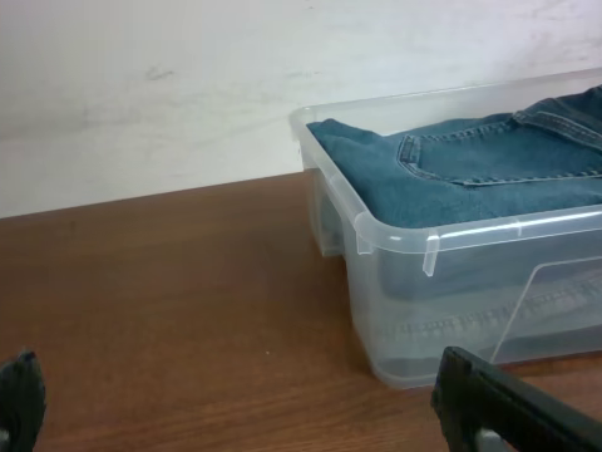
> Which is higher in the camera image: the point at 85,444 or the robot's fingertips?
the robot's fingertips
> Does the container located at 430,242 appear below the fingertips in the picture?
no
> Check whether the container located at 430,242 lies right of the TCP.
yes
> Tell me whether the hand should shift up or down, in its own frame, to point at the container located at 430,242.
down
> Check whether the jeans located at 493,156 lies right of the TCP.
yes
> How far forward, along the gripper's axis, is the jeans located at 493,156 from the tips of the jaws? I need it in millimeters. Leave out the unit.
275
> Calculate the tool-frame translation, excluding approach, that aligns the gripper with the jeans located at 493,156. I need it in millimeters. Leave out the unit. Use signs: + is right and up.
218, -28
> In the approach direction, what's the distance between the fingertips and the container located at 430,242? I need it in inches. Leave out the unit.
4.4
